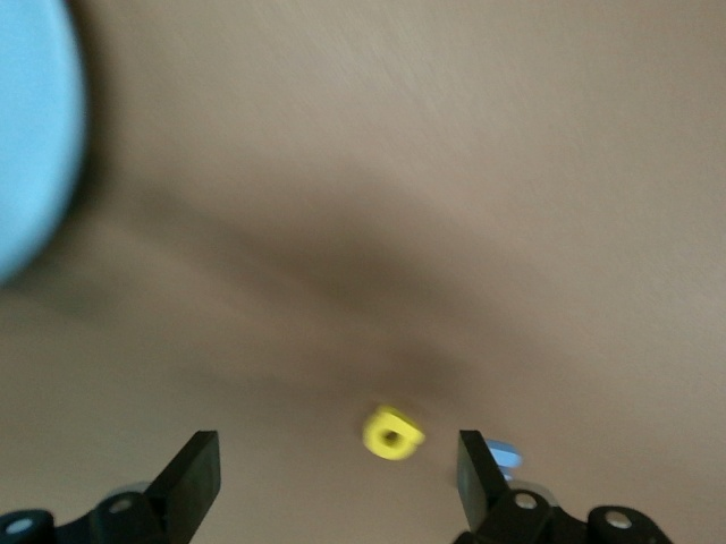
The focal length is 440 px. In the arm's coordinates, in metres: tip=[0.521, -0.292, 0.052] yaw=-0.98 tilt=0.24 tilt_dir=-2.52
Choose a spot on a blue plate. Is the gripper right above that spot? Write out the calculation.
Blue plate: at (41, 74)
Spot straight below the gripper: (344, 361)
Gap right in the image ≈ -0.117 m
Gap up in the image ≈ 0.135 m
Image right, in the arm's axes = (cos(yaw), sin(yaw)) = (cos(-0.98), sin(-0.98)) = (0.557, -0.830)
Image up, in the arm's axes = (-sin(yaw), cos(yaw)) = (0.830, 0.557)
Move = gap right × image right + gap up × image up = -0.117 × (0.557, -0.830) + 0.135 × (0.830, 0.557) = (0.047, 0.172) m
Target = tip + move = (0.521, -0.292) + (0.047, 0.172) = (0.568, -0.120) m
Length of the move = √(0.047² + 0.172²) = 0.178 m
Lined up (within 0.02 m)? 0.178 ≥ 0.02, so no
